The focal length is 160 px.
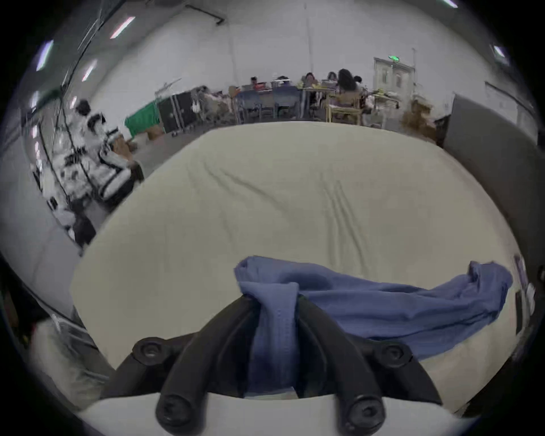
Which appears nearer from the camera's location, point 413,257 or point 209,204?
point 413,257

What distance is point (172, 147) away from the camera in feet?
10.138

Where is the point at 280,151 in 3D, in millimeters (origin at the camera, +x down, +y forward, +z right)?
(-283, 641, 33)

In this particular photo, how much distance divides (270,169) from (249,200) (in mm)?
170

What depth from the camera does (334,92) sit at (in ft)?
6.293

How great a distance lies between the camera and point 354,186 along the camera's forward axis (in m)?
0.428

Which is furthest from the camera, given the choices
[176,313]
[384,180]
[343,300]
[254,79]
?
[254,79]

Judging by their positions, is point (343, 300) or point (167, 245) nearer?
point (343, 300)

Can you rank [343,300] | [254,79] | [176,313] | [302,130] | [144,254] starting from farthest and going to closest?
[254,79], [302,130], [144,254], [176,313], [343,300]

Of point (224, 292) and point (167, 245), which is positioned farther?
point (167, 245)

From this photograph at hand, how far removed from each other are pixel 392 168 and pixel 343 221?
39.0 centimetres

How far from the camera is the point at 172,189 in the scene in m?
0.546

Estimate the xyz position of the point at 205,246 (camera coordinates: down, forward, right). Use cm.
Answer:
(6.2, 33.8, -14.9)

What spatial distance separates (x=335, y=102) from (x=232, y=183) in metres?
2.742

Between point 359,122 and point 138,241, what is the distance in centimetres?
322.0

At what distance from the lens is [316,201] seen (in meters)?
0.395

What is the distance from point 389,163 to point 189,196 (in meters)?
0.773

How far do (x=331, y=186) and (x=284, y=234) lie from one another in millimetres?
216

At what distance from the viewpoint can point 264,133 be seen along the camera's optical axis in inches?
34.62

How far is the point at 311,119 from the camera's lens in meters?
3.116

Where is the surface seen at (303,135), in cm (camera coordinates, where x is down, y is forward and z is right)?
(-44.4, 78.2, 16.5)

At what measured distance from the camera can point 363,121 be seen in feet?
9.011

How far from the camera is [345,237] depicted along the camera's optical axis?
311 millimetres
